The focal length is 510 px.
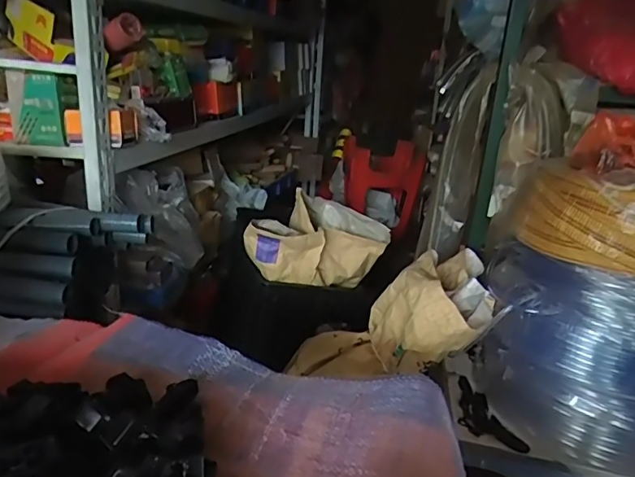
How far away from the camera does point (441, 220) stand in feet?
3.596

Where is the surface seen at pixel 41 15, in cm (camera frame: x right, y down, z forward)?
(-53.6, -43.1, 99.5)

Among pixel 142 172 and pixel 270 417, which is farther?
pixel 142 172

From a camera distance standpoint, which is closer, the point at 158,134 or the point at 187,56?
the point at 158,134

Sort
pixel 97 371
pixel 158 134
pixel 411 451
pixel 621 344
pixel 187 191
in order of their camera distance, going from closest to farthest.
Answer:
pixel 411 451 → pixel 97 371 → pixel 621 344 → pixel 158 134 → pixel 187 191

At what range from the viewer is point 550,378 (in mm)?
786

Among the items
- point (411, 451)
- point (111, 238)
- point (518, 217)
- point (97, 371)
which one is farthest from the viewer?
point (111, 238)

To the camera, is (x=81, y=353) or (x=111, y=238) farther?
(x=111, y=238)

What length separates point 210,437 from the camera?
0.420 m

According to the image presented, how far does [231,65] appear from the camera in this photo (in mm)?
1436

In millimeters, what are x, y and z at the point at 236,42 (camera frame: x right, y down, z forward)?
(-237, -569, 1495)

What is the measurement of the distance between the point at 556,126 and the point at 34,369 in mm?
869

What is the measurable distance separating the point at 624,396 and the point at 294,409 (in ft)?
1.794

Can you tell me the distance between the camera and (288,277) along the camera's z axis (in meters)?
1.158

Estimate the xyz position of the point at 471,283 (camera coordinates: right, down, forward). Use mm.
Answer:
(262, 76, 870)

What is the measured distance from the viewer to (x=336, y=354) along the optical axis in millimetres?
955

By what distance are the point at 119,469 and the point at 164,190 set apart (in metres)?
0.969

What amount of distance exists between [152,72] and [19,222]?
473 mm

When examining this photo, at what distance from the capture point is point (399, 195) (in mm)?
2443

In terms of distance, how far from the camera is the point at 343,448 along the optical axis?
1.409ft

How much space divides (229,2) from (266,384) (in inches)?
46.64

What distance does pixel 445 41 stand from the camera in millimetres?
1934

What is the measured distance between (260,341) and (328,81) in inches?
54.03
